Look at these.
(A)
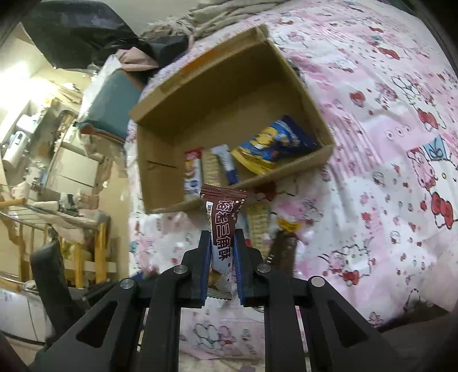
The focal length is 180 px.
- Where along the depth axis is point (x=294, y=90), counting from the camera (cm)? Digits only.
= 22.0
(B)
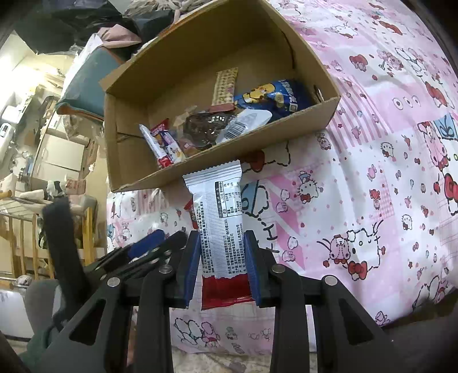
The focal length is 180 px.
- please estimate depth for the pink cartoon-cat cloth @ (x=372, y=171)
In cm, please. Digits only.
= 13.7
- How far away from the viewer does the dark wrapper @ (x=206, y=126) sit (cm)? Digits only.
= 20.9
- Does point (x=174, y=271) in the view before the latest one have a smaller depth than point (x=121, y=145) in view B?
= yes
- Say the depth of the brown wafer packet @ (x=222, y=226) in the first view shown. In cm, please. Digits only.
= 11.5
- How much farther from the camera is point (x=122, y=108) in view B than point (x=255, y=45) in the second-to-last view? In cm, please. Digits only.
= 6.6
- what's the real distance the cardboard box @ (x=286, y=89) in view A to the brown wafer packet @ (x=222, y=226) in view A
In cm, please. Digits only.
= 27.2
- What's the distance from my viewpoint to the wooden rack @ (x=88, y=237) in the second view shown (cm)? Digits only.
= 117.0
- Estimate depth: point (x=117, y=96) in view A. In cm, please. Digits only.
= 60.5
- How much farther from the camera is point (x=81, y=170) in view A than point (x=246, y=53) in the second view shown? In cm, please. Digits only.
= 181.8
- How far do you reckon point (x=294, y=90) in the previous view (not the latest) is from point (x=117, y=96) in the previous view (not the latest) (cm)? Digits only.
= 74.2
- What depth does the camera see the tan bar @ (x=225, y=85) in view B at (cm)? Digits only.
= 21.4
